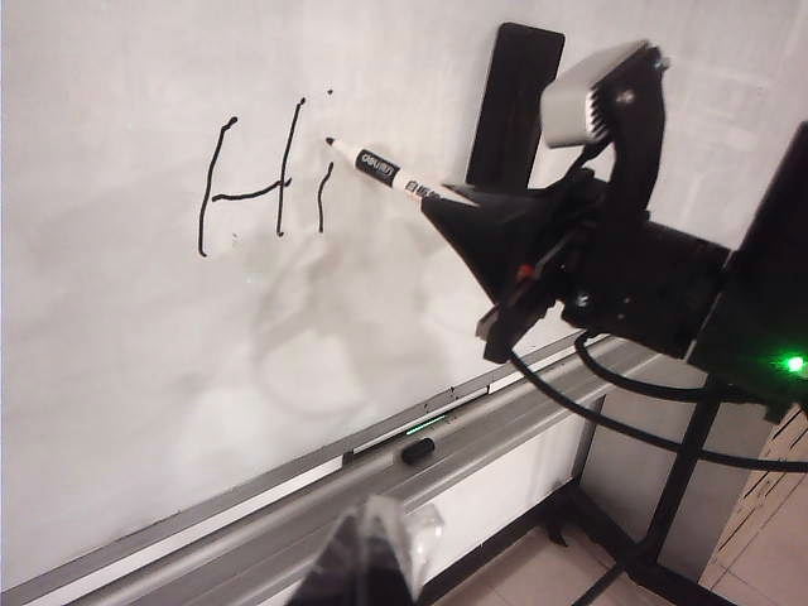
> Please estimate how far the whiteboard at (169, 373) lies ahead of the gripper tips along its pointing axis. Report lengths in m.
0.229
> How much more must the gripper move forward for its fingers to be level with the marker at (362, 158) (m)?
0.276
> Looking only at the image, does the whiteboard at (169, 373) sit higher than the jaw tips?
yes
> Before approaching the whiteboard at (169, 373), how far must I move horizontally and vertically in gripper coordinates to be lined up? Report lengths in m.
left: 0.146, down: 0.133
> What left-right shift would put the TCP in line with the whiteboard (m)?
left: 0.146
